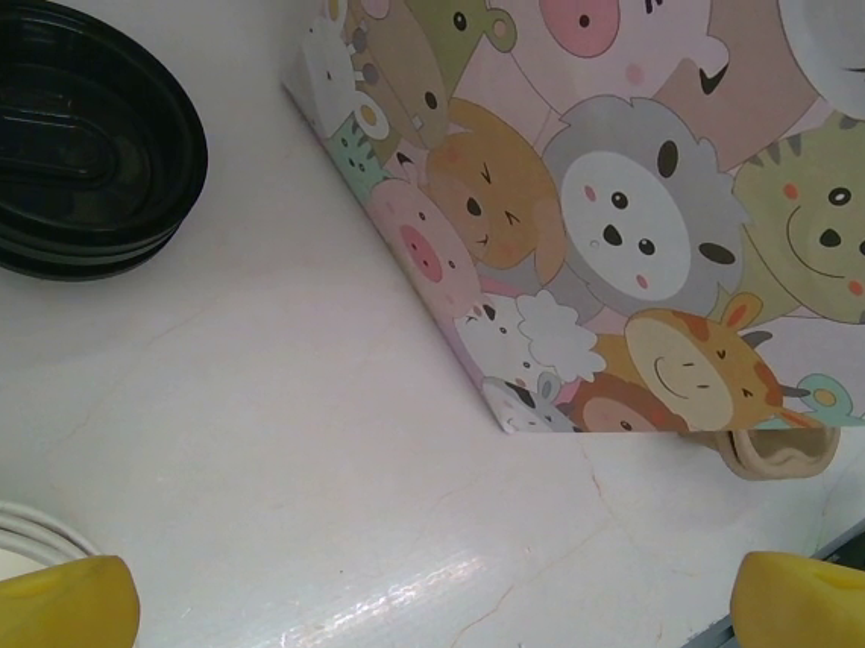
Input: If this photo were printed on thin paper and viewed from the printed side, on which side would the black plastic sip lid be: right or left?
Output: left
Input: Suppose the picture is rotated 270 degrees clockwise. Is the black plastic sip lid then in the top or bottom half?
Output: bottom
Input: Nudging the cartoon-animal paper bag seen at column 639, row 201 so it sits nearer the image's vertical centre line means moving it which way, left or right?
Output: left
